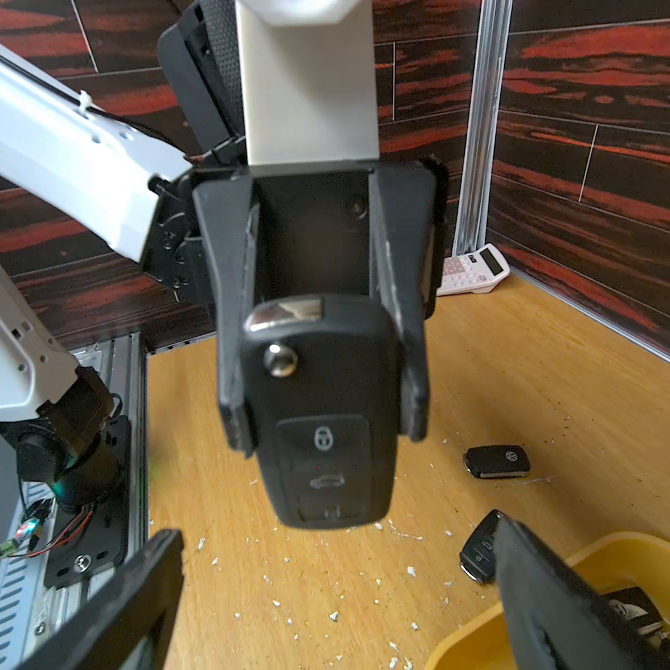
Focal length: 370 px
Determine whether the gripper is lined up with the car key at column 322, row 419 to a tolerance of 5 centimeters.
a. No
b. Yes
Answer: b
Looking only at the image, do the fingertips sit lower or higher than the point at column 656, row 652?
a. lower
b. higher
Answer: b
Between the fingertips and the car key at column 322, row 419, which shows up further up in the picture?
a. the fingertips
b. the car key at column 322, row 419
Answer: b
